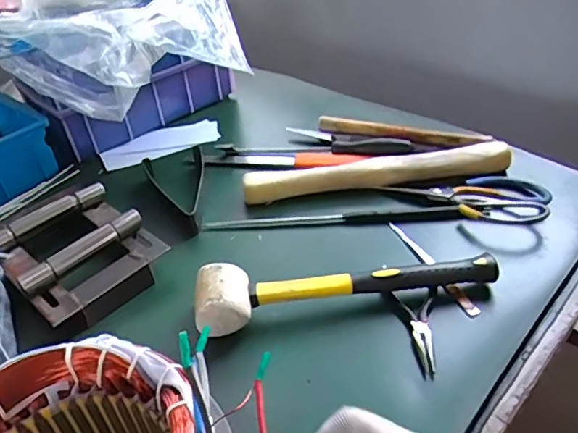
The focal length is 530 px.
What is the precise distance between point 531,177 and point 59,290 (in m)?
0.555

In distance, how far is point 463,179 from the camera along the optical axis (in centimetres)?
65.4

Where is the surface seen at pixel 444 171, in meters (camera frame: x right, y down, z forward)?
(0.194, -0.056, 0.663)

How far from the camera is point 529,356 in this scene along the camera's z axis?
0.465 meters

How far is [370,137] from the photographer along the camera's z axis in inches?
28.83

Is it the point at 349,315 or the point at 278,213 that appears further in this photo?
the point at 278,213

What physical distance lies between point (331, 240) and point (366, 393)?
21.6cm

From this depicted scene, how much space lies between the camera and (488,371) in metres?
0.454

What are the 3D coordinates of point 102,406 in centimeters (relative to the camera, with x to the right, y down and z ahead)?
(-10.2, 10.4, 29.2)

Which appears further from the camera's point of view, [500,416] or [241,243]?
[241,243]

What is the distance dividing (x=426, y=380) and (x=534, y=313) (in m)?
0.131

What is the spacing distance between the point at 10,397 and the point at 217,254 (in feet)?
1.148

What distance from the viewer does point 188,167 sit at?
0.728 meters

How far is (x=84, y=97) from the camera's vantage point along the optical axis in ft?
2.215

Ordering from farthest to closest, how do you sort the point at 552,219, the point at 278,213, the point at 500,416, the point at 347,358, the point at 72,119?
the point at 72,119
the point at 278,213
the point at 552,219
the point at 347,358
the point at 500,416

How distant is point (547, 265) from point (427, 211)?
0.139m

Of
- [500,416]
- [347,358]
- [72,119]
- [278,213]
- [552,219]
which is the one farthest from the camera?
[72,119]

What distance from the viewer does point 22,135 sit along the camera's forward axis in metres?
0.688

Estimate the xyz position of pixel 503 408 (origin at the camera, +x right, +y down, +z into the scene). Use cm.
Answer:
(17.3, 15.5, 43.0)

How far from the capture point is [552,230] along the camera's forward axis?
587mm

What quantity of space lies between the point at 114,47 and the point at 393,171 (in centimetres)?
35.2

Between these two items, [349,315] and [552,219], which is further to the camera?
[552,219]

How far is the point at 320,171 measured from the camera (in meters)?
0.654
